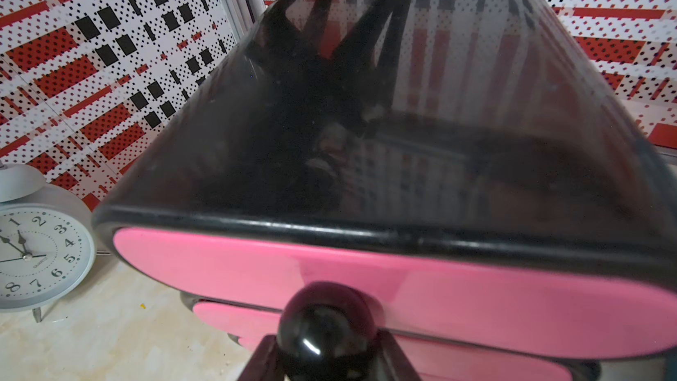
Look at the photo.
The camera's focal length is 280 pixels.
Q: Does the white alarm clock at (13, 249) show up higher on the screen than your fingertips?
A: yes
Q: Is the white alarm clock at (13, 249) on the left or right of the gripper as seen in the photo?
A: left
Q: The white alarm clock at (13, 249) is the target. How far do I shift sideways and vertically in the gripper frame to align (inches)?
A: left 11.6 in, then down 2.7 in
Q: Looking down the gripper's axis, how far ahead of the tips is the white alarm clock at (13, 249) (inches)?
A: 5.7 in
